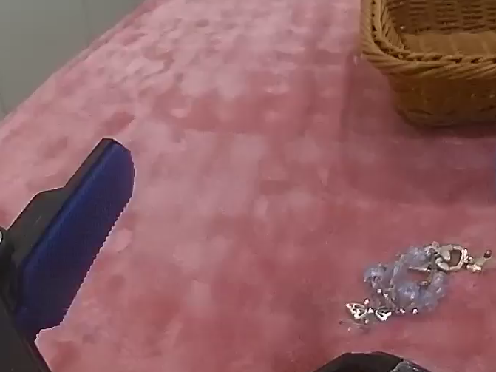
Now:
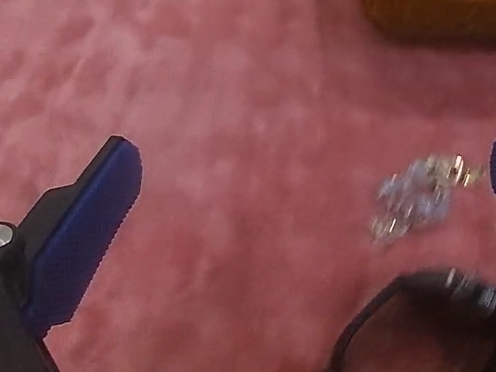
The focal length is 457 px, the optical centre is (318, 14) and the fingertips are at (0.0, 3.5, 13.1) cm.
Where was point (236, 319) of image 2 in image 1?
out of view
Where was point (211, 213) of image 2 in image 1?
[196, 282]
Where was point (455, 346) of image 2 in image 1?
out of view
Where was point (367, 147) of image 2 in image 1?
[367, 231]
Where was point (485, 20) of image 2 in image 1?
out of view
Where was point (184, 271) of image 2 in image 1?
[157, 328]
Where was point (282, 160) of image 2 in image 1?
[276, 240]
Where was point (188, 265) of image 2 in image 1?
[162, 325]
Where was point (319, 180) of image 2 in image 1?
[309, 260]
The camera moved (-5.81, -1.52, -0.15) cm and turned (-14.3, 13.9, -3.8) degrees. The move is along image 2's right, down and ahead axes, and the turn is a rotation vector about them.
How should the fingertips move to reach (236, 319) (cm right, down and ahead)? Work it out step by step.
In image 1: out of view, so can't triangulate
Depth by eye ~ 14.2 cm
Right of the camera ~ -3.1 cm
Down from the camera ~ 11.5 cm
Offset = (right, down, depth) - fingertips = (-3.1, 11.5, 14.2) - (0.0, 3.5, 13.1) = (-3.1, 8.0, 1.1) cm
Between the fingers? no
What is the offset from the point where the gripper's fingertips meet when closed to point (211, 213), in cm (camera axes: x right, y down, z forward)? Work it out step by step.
In image 1: (196, 282)
Lens distortion: too large to triangulate
Depth by eye ~ 18.0 cm
Right of the camera ~ -4.6 cm
Down from the camera ~ 8.6 cm
Offset = (right, down, depth) - fingertips = (-4.6, 8.6, 18.0) - (0.0, 3.5, 13.1) = (-4.6, 5.1, 4.9) cm
Between the fingers? no
